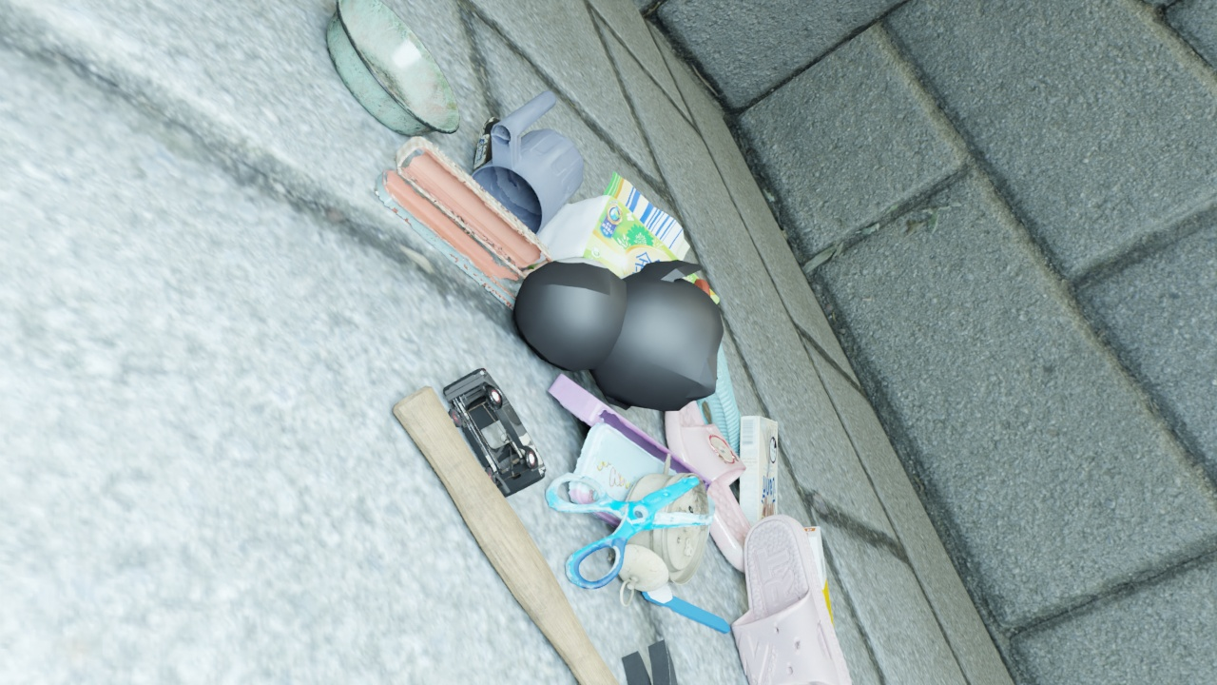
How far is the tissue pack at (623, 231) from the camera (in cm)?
94.1
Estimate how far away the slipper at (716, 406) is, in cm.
110.6
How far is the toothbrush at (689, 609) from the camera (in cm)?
80.0
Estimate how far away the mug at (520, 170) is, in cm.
85.1
